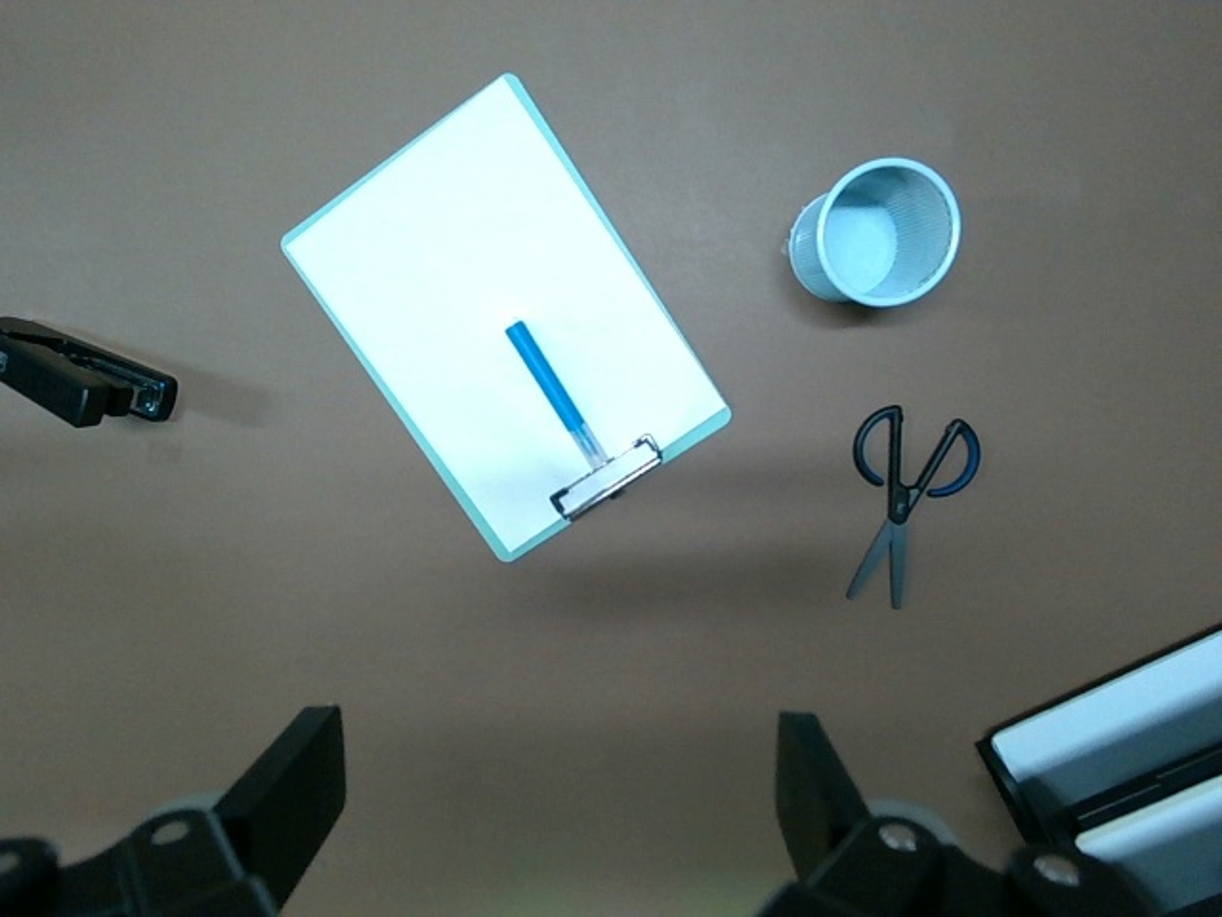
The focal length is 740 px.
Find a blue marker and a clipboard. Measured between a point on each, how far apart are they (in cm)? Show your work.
Blue marker: pixel (520, 333), depth ~ 56.0 cm
Clipboard: pixel (478, 234), depth ~ 56.2 cm
Difference in the image plane ~ 8.3 cm
Depth difference = 56.2 - 56.0 = 0.2 cm
Total distance = sqrt(difference in the image plane**2 + depth difference**2) = sqrt(8.3**2 + 0.2**2) = 8.3 cm
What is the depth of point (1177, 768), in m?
0.526
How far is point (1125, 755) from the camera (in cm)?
58.6
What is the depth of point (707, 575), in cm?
60.2
